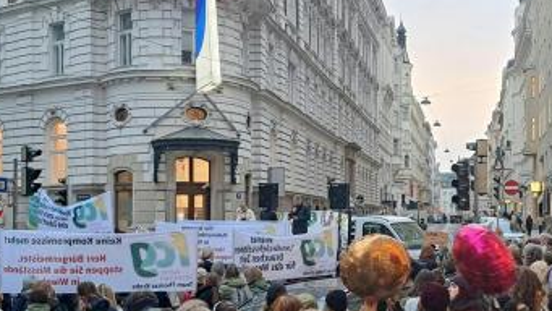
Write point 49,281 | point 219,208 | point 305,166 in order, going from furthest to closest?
point 305,166
point 219,208
point 49,281

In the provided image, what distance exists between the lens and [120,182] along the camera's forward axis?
116ft

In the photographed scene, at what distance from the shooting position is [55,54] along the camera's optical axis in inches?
1500

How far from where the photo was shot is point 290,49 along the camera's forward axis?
146 ft

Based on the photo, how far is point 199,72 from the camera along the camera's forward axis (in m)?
31.0

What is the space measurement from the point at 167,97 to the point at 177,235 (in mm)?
23968

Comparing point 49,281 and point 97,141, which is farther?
point 97,141

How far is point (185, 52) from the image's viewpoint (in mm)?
34525

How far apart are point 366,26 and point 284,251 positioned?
217 feet

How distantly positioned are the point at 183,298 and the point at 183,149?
74.7 ft

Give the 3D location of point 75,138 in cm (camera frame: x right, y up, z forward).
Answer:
(-821, 69, 3628)

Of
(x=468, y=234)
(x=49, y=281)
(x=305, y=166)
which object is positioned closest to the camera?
(x=468, y=234)

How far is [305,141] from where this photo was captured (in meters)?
47.8

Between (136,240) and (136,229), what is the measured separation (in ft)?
32.5

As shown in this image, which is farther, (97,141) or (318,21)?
(318,21)

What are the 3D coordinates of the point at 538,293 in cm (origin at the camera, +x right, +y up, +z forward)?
(208, -110, 683)

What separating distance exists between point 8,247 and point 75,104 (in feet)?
85.5

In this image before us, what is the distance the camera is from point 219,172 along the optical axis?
3421 cm

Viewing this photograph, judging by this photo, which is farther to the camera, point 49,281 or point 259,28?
point 259,28

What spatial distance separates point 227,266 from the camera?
11632 mm

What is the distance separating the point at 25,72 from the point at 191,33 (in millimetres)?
8834

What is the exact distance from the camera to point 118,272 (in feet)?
35.2

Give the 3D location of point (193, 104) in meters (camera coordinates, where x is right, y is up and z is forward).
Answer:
(-3.17, 1.96, 33.95)
